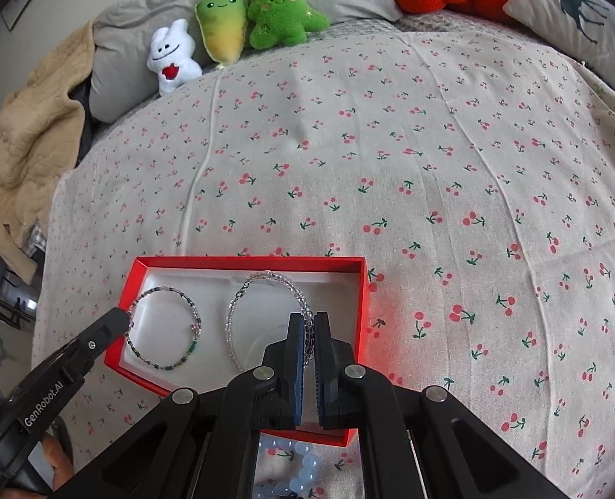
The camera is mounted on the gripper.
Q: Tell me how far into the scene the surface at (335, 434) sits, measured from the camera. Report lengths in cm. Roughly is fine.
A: About 10 cm.
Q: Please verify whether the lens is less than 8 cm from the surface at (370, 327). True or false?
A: False
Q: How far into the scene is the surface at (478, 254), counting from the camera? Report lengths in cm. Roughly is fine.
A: Roughly 16 cm.
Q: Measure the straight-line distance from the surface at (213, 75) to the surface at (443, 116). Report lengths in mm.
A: 363 mm
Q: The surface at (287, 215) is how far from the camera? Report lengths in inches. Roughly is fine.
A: Roughly 9 in.
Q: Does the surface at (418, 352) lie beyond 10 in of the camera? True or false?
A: False
